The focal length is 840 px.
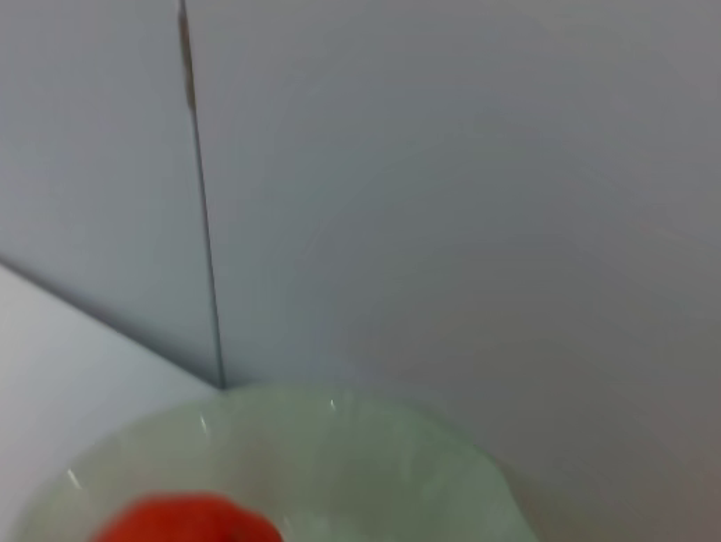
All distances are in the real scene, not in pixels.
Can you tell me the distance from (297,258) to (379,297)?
0.169ft

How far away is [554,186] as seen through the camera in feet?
1.04

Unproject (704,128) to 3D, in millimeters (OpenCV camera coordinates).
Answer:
(114, -47, 277)

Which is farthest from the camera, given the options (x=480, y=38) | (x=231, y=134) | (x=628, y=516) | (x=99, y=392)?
(x=99, y=392)

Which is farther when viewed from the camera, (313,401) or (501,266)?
(313,401)

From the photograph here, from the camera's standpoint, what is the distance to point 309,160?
1.284 ft

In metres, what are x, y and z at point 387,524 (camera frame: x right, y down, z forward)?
(0.013, 0.118, 0.389)

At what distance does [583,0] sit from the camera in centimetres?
28.4

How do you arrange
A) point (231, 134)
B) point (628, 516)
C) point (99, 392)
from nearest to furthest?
point (628, 516)
point (231, 134)
point (99, 392)

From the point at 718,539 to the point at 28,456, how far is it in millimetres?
339

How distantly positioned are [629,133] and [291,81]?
0.15 m

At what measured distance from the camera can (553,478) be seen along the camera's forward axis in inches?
14.94

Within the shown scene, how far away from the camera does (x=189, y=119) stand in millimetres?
432

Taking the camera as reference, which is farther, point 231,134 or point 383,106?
point 231,134

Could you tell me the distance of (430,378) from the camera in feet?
1.32

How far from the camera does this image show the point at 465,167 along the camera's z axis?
1.114 feet

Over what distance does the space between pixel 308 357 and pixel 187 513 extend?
5.47 inches

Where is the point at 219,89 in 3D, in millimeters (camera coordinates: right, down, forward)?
(-67, -86, 409)

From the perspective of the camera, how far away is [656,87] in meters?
0.28

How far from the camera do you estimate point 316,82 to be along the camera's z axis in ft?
1.21

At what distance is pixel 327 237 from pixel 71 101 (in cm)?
18.7

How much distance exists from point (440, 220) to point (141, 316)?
256 mm

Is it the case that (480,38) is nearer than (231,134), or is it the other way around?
(480,38)
